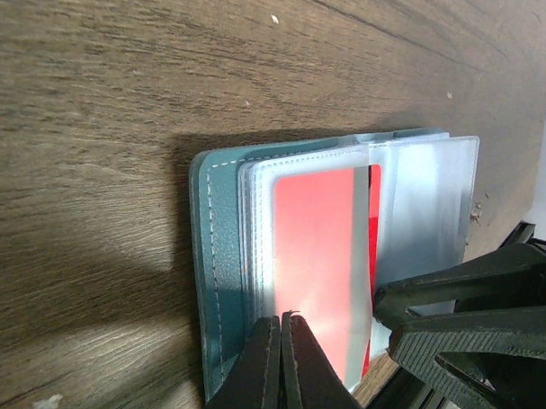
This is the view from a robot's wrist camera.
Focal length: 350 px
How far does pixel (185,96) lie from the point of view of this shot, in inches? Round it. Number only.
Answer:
3
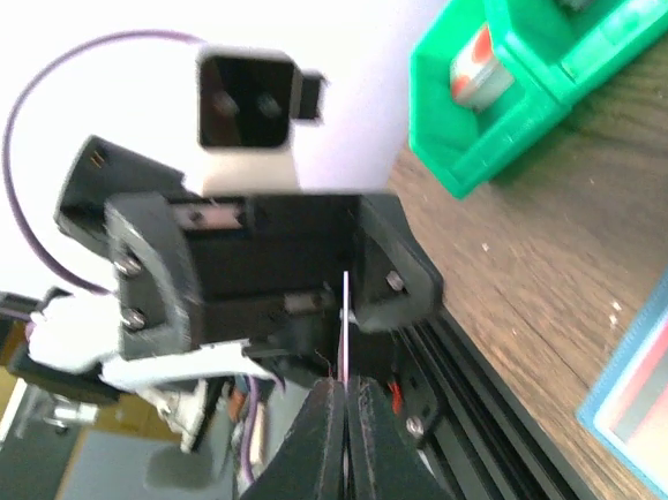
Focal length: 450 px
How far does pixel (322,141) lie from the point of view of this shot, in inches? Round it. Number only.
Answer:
26
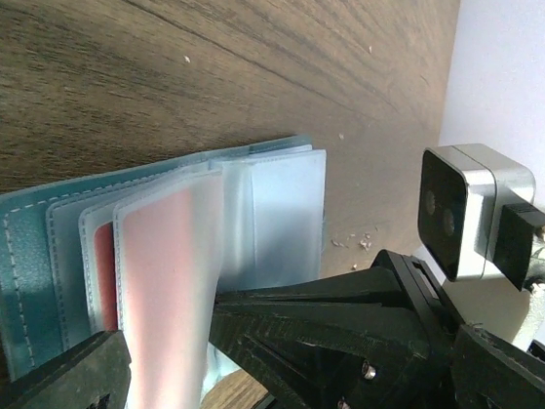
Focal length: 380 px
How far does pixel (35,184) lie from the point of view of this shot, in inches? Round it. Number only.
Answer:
4
